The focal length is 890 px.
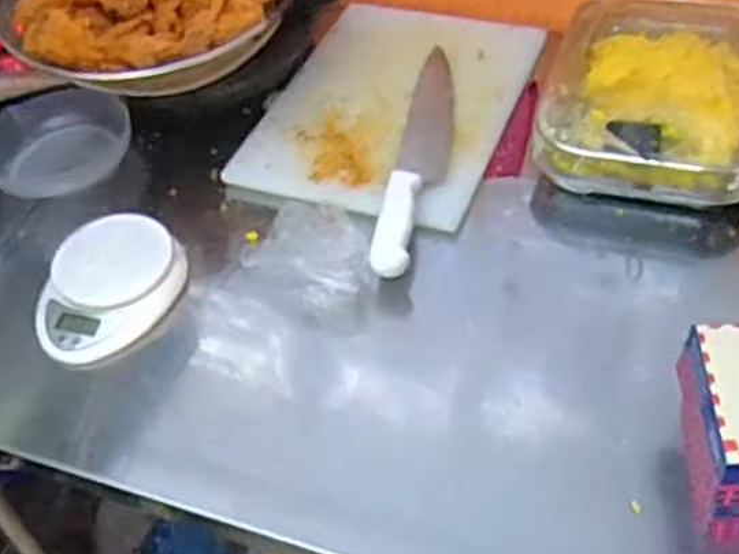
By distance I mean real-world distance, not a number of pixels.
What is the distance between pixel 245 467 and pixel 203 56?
1050 millimetres

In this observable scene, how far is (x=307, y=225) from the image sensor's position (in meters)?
0.808

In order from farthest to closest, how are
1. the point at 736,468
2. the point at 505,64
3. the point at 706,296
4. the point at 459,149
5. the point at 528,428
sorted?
the point at 528,428
the point at 706,296
the point at 505,64
the point at 459,149
the point at 736,468

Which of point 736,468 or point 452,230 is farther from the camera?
point 452,230

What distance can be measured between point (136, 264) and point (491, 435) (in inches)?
34.52

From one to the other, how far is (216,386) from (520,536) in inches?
24.41

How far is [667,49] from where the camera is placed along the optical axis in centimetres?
93.8

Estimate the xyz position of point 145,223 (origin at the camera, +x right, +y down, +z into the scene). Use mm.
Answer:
(-209, -50, 834)

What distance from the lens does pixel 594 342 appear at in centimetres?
134.9

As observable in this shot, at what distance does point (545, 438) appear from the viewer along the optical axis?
1468mm

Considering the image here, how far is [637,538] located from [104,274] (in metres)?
0.948

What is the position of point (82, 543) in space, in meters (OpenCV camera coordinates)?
(-0.386, 0.359, 1.215)

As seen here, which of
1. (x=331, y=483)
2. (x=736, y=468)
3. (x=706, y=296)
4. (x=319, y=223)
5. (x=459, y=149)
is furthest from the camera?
(x=331, y=483)

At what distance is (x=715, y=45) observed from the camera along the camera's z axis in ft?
3.035

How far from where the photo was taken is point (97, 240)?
831 millimetres

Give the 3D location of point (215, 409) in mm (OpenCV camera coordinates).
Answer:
(-294, 253, 1715)

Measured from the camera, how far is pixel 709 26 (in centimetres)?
94.6

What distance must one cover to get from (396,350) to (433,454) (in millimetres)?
198

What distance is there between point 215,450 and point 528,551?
24.06 inches

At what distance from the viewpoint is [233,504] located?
1718mm

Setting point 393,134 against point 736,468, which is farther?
point 393,134

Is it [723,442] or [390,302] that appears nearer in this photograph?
[723,442]

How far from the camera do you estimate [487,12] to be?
1.081 metres
